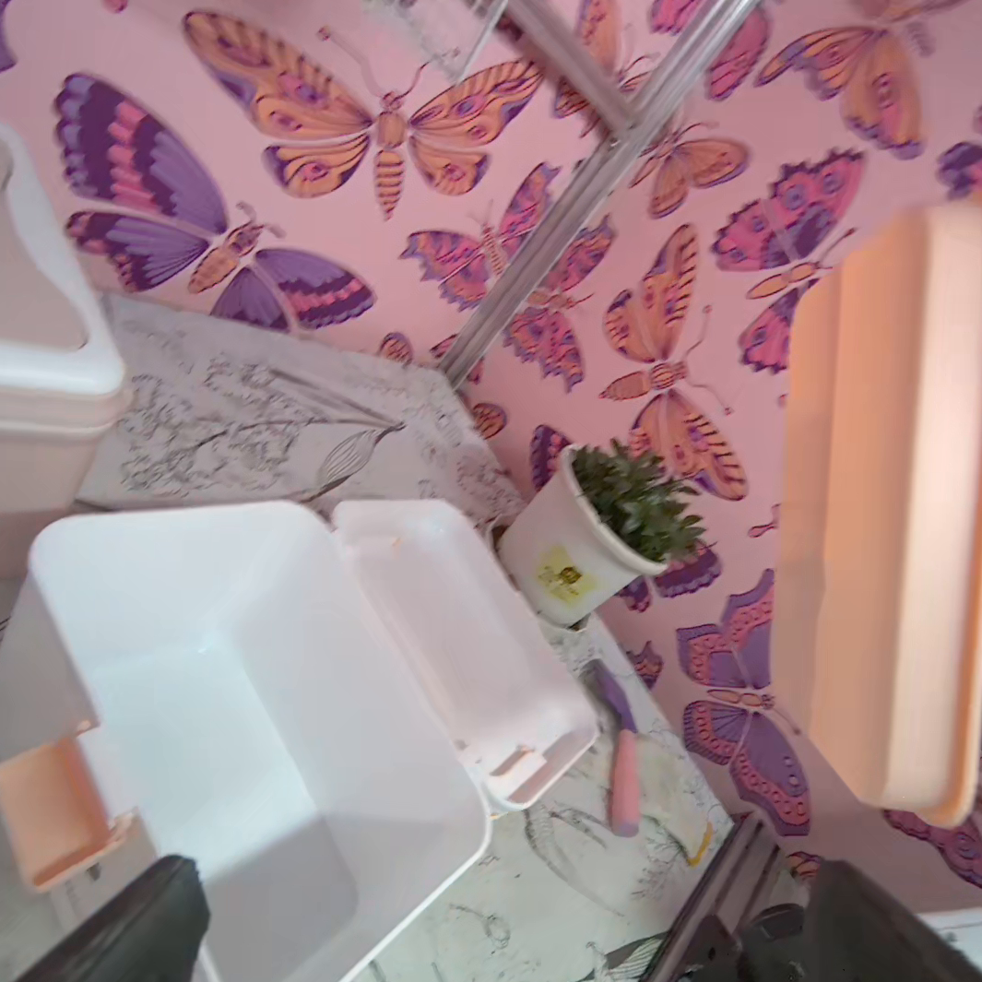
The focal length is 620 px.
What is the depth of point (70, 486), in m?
0.327
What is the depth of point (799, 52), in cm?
69.6
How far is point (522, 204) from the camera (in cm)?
81.9
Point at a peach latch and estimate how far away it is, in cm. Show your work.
Pixel: (50, 813)
Edge pixels: (32, 749), (88, 866)
Apparent size = sqrt((88 - 32)^2 + (866 - 749)^2) = 130 px
Actual size ≈ 4.6 cm
Depth = focal length * actual size / apparent size = 620 * 4.6 / 130 = 21.9 cm
